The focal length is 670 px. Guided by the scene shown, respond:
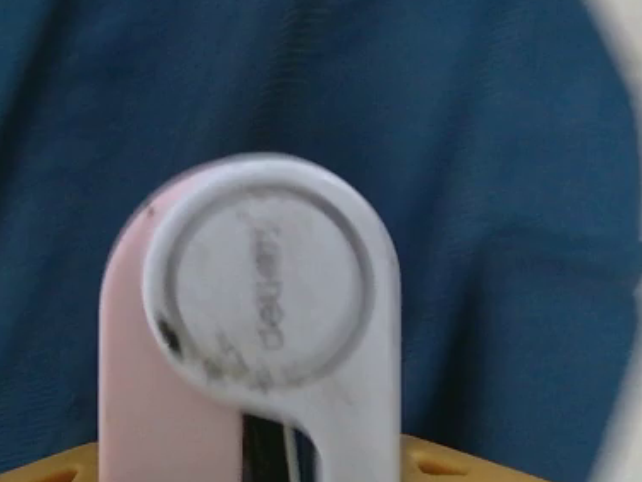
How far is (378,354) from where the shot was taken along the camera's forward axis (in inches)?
2.76

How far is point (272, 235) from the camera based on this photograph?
0.221ft

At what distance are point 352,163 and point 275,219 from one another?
0.361ft

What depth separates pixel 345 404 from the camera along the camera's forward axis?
70 mm

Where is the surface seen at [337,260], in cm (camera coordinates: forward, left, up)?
(6.9, -0.2, -0.2)

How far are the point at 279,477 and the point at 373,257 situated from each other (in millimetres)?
26

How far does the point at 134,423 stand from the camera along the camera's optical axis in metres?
0.07

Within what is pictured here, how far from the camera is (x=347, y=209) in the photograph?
0.07 meters

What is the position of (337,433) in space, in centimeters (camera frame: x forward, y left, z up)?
(6.9, -0.2, -2.0)

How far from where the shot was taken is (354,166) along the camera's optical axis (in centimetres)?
17.5

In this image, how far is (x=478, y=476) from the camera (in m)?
0.08

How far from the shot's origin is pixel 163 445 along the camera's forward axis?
68 mm

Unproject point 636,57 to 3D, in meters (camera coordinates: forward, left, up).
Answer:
(0.194, -0.087, 0.051)

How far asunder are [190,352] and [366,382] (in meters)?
0.02

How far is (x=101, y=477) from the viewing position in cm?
6.8
